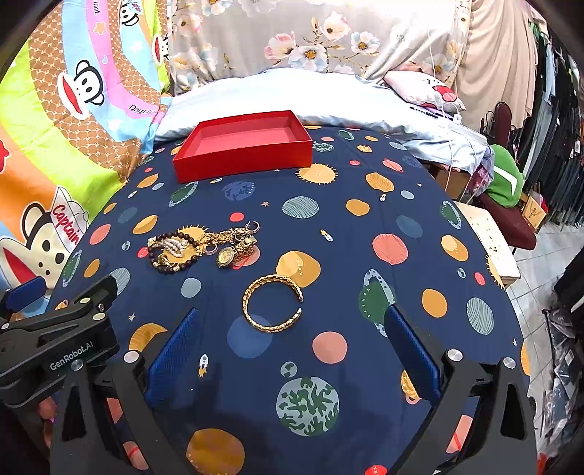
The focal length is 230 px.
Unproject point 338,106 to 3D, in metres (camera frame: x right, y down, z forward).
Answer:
(0.143, -0.443, 0.612)

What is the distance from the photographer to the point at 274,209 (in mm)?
306

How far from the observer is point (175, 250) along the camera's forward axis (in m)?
0.25

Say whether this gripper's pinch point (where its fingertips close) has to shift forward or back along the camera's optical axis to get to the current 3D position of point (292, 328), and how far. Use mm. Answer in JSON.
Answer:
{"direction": "forward", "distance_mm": 65}

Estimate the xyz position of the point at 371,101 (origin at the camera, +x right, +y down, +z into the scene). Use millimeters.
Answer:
(318, -586, 742)

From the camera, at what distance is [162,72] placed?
28.21 inches

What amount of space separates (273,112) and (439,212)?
0.44 meters

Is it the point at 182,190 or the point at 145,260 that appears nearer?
the point at 145,260

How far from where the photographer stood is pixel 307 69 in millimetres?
1021

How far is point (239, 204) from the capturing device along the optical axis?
31.2cm

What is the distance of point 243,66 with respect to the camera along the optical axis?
97.0 cm

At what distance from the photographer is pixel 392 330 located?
100 mm

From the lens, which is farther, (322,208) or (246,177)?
(246,177)

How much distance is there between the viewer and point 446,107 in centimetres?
81.3

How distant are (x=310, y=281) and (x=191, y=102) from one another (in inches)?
35.53

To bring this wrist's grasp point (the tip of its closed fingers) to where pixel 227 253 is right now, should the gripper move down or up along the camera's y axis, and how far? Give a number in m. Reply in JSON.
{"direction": "up", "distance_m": 0.028}

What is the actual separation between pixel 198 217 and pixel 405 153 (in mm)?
467

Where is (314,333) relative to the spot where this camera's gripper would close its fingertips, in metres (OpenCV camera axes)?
(0.018, 0.042, 0.062)

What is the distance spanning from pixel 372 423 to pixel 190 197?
373 millimetres

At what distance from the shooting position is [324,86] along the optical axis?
910 millimetres

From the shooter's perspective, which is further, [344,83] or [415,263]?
[344,83]

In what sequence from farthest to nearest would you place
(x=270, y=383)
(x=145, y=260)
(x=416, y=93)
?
(x=416, y=93)
(x=145, y=260)
(x=270, y=383)

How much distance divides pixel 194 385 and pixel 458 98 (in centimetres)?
146.3

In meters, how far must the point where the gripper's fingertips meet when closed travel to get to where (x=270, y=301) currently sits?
0.09

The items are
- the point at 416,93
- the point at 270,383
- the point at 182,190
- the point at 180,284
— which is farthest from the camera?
the point at 416,93

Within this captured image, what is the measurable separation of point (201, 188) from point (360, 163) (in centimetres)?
29.2

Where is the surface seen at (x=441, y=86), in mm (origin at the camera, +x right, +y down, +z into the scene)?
(769, -826, 761)
